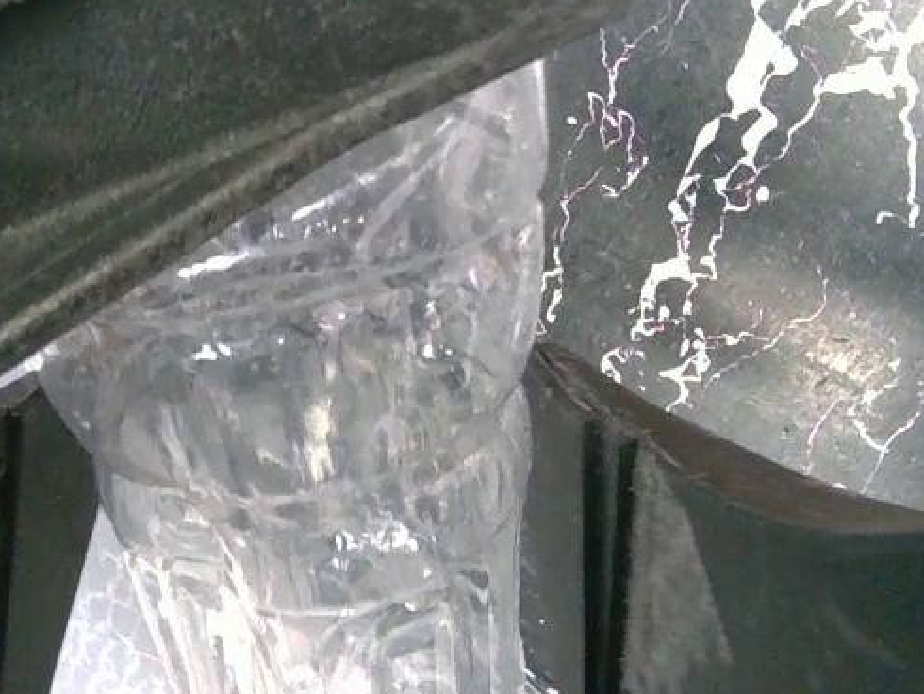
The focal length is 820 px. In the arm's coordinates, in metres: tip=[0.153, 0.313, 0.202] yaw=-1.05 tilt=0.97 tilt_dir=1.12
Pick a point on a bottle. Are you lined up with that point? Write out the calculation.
Bottle: at (289, 396)
Where the gripper would land, going straight down: (314, 357)
Error right in the picture ≈ 0.017 m, ignoring height (the point only appears left of the landing spot because of the viewpoint)
Error up in the picture ≈ 0.001 m
Picture right, in the arm's axes = (cos(yaw), sin(yaw)) = (cos(-1.05), sin(-1.05)) = (0.498, -0.867)
Picture up, in the arm's axes = (-sin(yaw), cos(yaw)) = (0.867, 0.498)
Move = error right × picture right + error up × picture up = 0.017 × (0.498, -0.867) + 0.001 × (0.867, 0.498) = (0.009, -0.014) m
Goal = tip + move = (0.153, 0.313) + (0.009, -0.014) = (0.162, 0.299) m
Length of the move = √(0.009² + (-0.014)²) = 0.017 m
Lined up (within 0.02 m)? 0.017 < 0.02, so yes
